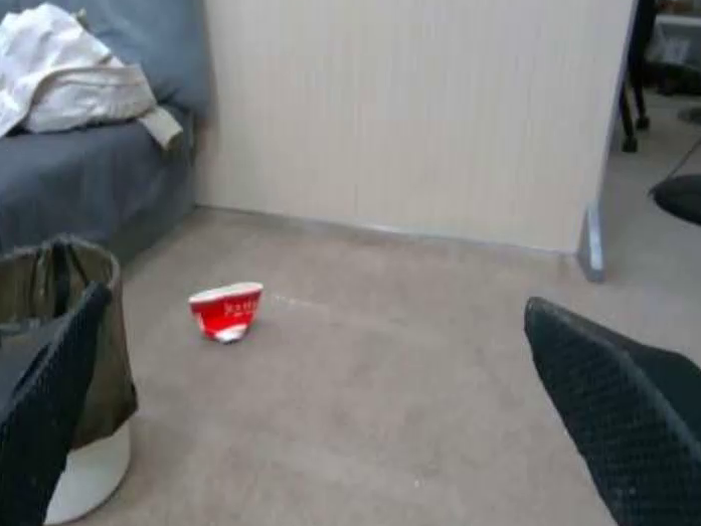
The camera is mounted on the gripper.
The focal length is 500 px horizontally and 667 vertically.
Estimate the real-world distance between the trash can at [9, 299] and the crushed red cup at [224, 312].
0.416m
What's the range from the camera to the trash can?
0.760m
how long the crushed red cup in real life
0.130m
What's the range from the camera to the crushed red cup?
1.047m
